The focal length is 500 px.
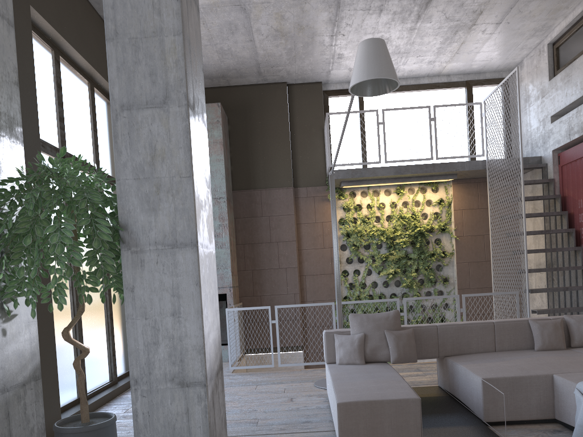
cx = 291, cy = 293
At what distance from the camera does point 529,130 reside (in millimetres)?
9005

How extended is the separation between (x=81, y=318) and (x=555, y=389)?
508 cm

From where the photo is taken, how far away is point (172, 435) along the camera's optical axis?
2.62 metres

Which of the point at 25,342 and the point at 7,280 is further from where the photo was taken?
the point at 25,342

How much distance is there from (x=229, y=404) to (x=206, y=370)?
3.28 meters

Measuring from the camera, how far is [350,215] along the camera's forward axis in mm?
9582

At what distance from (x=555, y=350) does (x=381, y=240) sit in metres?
4.76

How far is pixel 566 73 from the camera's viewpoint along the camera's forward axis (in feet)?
25.2

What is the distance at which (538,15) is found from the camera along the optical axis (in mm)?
7490

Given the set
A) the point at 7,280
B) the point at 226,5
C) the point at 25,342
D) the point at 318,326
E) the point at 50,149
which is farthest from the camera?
the point at 318,326

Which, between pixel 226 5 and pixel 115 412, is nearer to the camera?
pixel 115 412

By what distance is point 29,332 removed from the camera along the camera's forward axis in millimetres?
3033

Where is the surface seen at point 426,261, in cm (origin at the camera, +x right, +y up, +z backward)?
(263, 63, -969)

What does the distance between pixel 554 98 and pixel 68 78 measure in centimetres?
729

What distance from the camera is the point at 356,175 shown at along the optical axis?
8711 millimetres

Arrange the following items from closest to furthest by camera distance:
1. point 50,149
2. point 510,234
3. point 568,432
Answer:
point 568,432 < point 50,149 < point 510,234

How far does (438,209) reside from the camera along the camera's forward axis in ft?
31.7

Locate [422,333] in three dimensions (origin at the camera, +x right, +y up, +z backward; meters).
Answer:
(1.44, -0.43, -5.48)

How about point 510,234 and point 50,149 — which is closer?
point 50,149

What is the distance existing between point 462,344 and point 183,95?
4104 millimetres

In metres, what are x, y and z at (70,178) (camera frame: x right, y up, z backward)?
(-1.16, 0.60, -2.62)

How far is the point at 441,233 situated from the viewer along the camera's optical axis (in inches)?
382

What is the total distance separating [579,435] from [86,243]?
3715 mm
